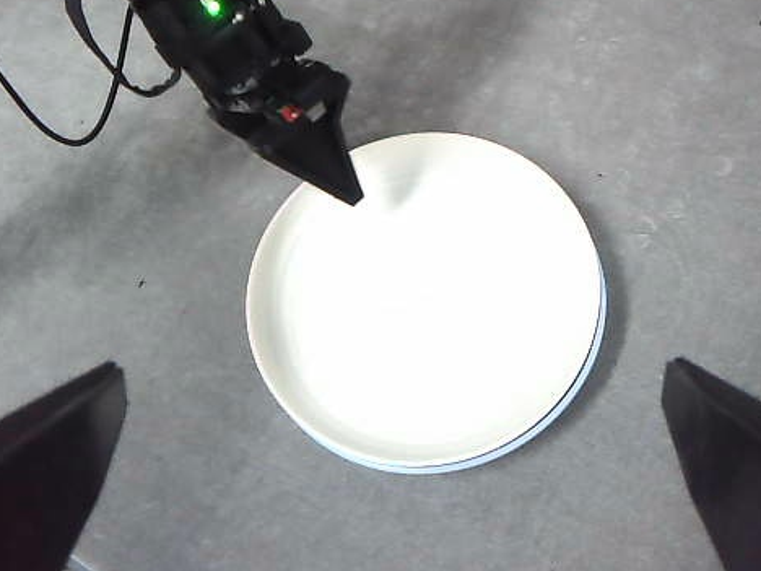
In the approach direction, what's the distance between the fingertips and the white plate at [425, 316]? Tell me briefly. The white plate at [425, 316]: 27.8 cm.
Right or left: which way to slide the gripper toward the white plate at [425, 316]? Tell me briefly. Right.
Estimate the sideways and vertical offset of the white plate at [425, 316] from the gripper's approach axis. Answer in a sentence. Shift 1.9 cm right and 14.6 cm down.
